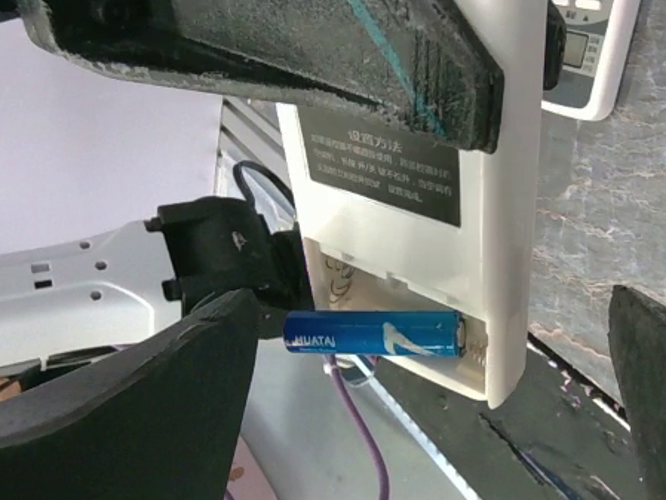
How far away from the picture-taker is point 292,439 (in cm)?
63.8

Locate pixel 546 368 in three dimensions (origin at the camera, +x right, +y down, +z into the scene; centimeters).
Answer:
(11.8, 6.5, 34.0)

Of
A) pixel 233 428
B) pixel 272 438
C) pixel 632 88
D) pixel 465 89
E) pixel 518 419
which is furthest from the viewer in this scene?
pixel 272 438

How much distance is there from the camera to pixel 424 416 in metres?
0.438

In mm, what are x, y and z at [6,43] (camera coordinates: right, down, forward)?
(-282, -182, 607)

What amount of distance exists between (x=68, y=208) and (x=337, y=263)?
61.2 cm

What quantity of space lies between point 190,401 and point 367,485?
1.442ft

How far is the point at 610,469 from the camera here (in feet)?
1.013

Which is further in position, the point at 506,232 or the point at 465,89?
the point at 506,232

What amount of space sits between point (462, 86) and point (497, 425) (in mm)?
324

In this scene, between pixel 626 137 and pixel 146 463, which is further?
pixel 626 137

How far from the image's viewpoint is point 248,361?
14.7 centimetres

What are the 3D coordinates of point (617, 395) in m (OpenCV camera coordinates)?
(0.140, 0.072, 0.300)

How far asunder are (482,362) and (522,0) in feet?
0.257

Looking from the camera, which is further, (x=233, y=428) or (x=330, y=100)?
(x=233, y=428)

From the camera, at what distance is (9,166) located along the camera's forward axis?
65.4cm

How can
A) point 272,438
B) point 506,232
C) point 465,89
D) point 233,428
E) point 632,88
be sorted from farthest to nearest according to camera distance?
1. point 272,438
2. point 632,88
3. point 233,428
4. point 506,232
5. point 465,89

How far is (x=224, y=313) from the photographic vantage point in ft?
0.433

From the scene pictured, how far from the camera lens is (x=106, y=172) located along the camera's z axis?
27.59 inches

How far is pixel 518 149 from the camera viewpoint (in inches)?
3.97

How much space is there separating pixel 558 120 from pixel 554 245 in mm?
66

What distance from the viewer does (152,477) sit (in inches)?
3.97

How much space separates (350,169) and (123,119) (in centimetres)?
61.1
